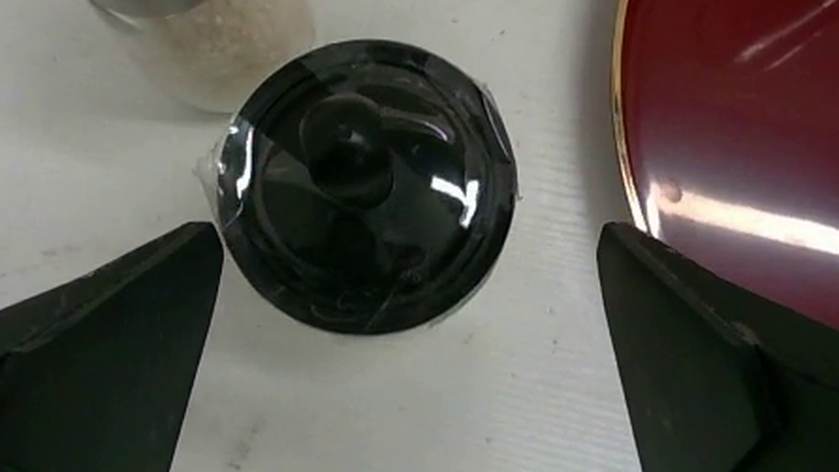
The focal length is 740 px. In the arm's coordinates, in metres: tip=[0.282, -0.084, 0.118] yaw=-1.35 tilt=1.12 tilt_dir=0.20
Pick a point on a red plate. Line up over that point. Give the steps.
Red plate: pixel (830, 128)
Where the gripper would land: (406, 240)
Error right in the picture ≈ 0.153 m
Error up in the picture ≈ 0.053 m
Picture right, in the arm's axes = (cos(yaw), sin(yaw)) = (cos(-1.35), sin(-1.35)) = (0.219, -0.976)
Picture up, in the arm's axes = (-sin(yaw), cos(yaw)) = (0.976, 0.219)
Move = error right × picture right + error up × picture up = 0.153 × (0.219, -0.976) + 0.053 × (0.976, 0.219) = (0.085, -0.138) m
New position = tip + move = (0.282, -0.084) + (0.085, -0.138) = (0.367, -0.222) m
Distance to move = √(0.085² + (-0.138)²) = 0.162 m
Lined up before the move (within 0.02 m)? 0.162 ≥ 0.02, so no
